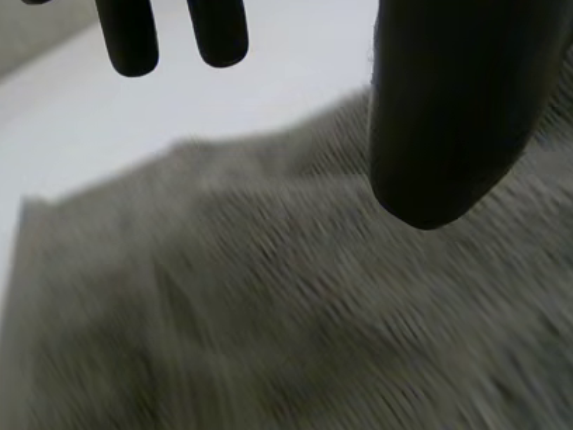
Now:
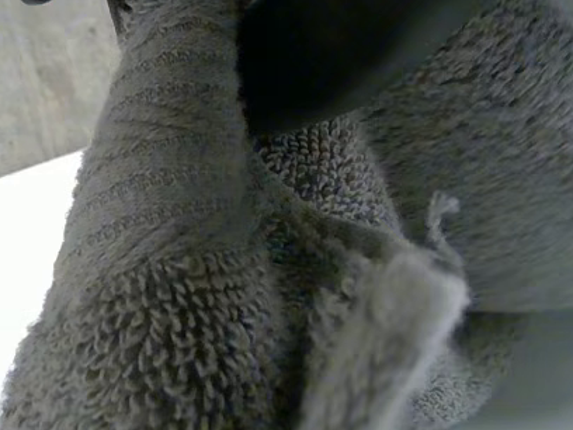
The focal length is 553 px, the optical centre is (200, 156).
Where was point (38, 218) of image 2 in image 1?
out of view
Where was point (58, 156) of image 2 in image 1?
out of view
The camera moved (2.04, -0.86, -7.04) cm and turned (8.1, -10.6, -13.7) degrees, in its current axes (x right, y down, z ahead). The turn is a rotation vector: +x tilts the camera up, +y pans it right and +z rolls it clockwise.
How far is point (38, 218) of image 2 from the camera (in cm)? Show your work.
Same point in image 1: out of view, so can't triangulate
Estimated depth ≈ 53.6 cm
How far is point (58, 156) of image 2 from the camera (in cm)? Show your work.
Same point in image 1: out of view, so can't triangulate
Estimated depth ≈ 74.9 cm
